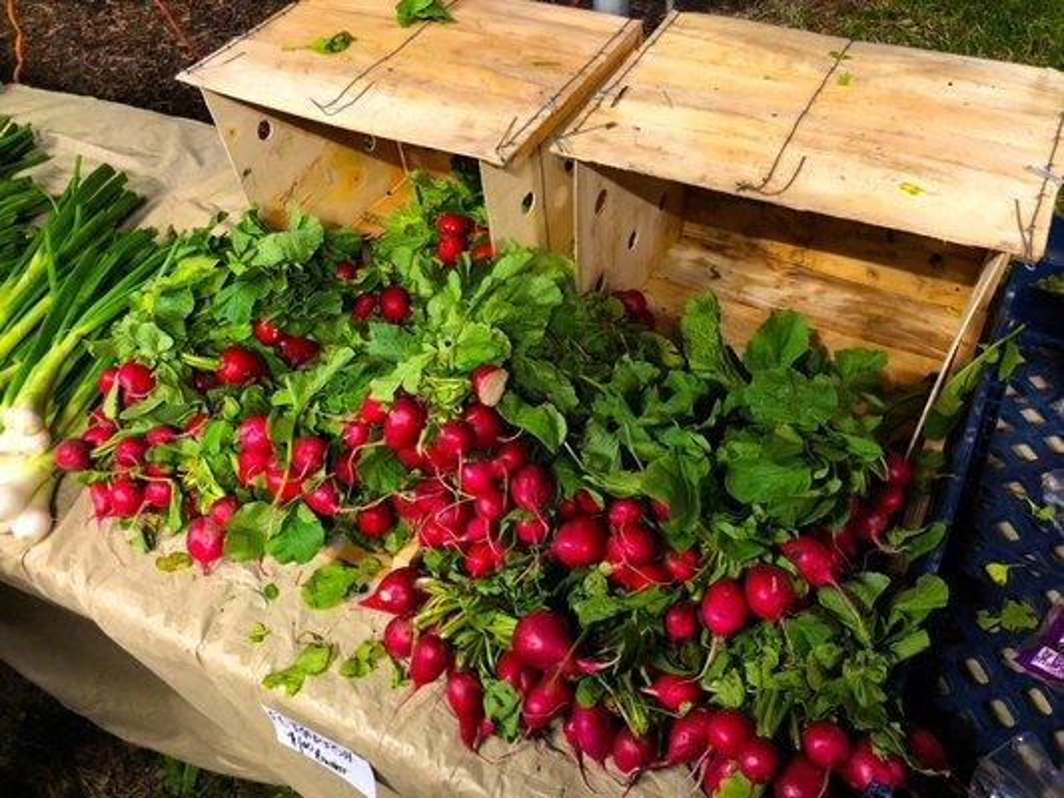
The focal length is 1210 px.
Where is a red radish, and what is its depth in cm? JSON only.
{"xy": [466, 703], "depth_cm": 87.3}
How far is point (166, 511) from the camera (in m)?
1.058
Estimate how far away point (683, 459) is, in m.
0.848
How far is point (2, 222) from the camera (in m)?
1.301
